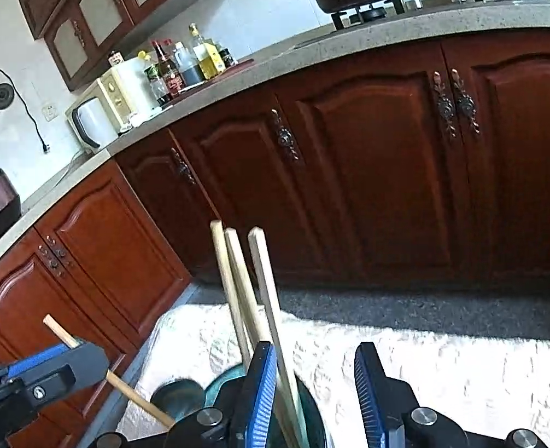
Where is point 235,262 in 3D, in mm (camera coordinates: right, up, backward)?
(-21, -20, -182)

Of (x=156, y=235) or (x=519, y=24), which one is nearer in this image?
(x=519, y=24)

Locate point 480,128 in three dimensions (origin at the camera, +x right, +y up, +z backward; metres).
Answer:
(0.417, 0.213, -0.590)

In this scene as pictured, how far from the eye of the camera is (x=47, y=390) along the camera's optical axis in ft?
0.352

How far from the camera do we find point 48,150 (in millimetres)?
1429

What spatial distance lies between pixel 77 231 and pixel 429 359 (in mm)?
1207

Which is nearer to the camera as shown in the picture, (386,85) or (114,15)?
(386,85)

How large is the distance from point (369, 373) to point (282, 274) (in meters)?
1.115

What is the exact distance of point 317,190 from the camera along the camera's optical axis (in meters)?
0.901

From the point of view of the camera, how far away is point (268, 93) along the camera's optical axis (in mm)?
782

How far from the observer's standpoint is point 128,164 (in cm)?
119.8

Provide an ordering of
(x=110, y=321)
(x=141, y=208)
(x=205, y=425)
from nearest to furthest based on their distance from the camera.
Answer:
(x=205, y=425)
(x=110, y=321)
(x=141, y=208)

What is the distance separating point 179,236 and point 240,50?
82.6 centimetres

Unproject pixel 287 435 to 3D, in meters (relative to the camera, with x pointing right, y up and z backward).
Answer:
(0.006, -0.132, -0.183)

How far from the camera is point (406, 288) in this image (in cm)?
98.7

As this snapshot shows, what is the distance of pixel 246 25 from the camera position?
4.040 feet

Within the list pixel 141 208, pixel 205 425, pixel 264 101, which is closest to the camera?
pixel 205 425

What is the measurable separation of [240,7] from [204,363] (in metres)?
1.344

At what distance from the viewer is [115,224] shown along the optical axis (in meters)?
1.215

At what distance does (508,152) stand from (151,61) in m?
1.288

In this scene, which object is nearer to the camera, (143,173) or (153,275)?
(143,173)

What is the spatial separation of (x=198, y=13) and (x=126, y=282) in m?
1.187

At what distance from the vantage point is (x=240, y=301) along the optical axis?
186mm
